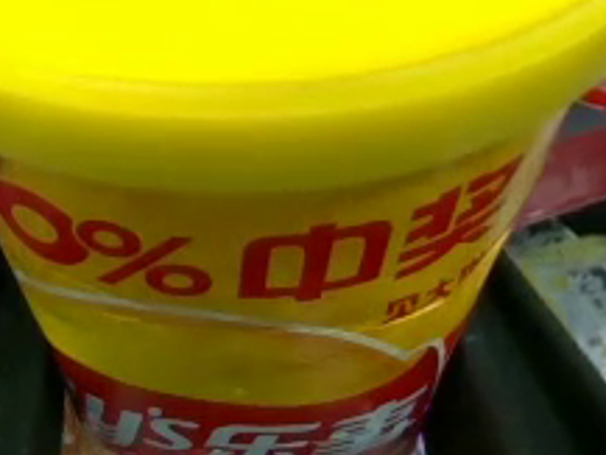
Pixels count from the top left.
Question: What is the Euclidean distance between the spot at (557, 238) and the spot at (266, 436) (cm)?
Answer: about 98.0 cm

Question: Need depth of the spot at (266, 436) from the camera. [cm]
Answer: about 8.4 cm

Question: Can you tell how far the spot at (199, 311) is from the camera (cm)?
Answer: about 6.8 cm

